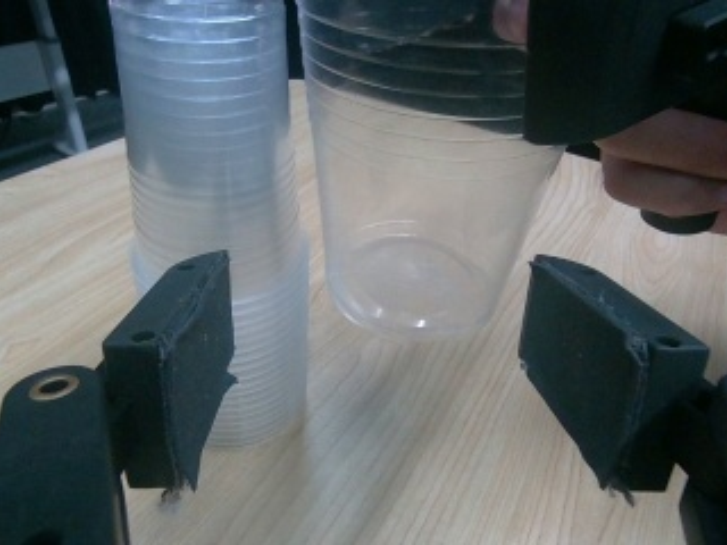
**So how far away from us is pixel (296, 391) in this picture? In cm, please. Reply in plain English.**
Pixel (296, 391) sits about 23.0 cm away.

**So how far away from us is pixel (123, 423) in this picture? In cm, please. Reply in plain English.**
Pixel (123, 423) sits about 6.8 cm away.

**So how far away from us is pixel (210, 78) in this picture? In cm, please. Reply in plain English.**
Pixel (210, 78) sits about 13.5 cm away.

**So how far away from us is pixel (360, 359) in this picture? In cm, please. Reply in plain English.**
Pixel (360, 359) sits about 27.6 cm away.

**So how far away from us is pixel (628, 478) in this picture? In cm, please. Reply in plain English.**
Pixel (628, 478) sits about 8.0 cm away.

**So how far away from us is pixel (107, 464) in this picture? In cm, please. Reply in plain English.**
Pixel (107, 464) sits about 5.4 cm away.

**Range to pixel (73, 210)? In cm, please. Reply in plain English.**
Around 37.1 cm.

